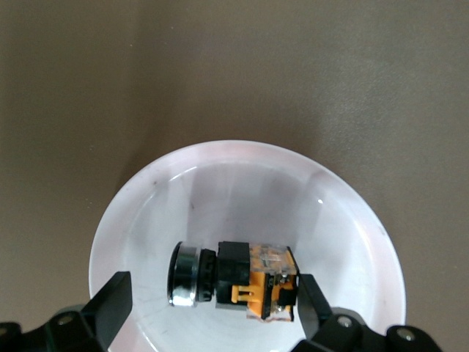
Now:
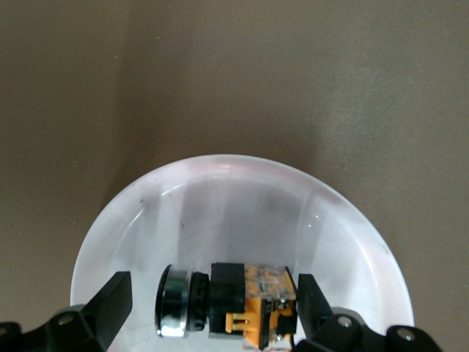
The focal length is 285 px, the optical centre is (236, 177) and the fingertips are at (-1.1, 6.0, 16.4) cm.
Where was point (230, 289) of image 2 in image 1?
[235, 265]
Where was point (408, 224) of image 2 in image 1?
[405, 209]
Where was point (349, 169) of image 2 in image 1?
[350, 156]
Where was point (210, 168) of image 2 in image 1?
[220, 153]
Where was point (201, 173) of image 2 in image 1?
[211, 158]
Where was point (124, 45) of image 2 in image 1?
[138, 34]
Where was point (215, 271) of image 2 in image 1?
[222, 249]
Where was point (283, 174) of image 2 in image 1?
[289, 159]
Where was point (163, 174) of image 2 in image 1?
[175, 159]
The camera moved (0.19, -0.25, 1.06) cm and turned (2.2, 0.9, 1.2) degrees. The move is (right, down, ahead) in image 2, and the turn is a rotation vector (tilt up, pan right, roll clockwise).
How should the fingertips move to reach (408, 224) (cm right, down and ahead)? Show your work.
In image 1: (405, 209)
Lens distortion: small
Corrected for the turn = (405, 209) rotated by (-2.2, -0.9, -1.2) degrees = (401, 216)
Disparity in y = 216 − 224 = -8 px, too small to triangulate
Depth by eye ≈ 15.0 cm
Right of the camera = (x − centre x) × depth / focal length = (408 − 236) × 15.0 / 285 = 9.1 cm
Down from the camera = (y − centre y) × depth / focal length = (224 − 177) × 15.0 / 285 = 2.5 cm
From the fingertips = (right, down, depth) − fingertips = (9.1, 2.5, 15.0) − (-1.1, 6.0, 16.4) = (10.2, -3.5, -1.4) cm
Between the fingers? no
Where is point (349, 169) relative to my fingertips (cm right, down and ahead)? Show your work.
In image 1: (350, 156)
Lens distortion: small
Corrected for the turn = (350, 156) rotated by (-2.2, -0.9, -1.2) degrees = (344, 165)
Disparity in x = 344 − 349 = -5 px, too small to triangulate
Depth by eye ≈ 15.2 cm
Right of the camera = (x − centre x) × depth / focal length = (349 − 236) × 15.2 / 285 = 6.0 cm
Down from the camera = (y − centre y) × depth / focal length = (169 − 177) × 15.2 / 285 = -0.4 cm
From the fingertips = (right, down, depth) − fingertips = (6.0, -0.4, 15.2) − (-1.1, 6.0, 16.4) = (7.1, -6.4, -1.2) cm
Between the fingers? no
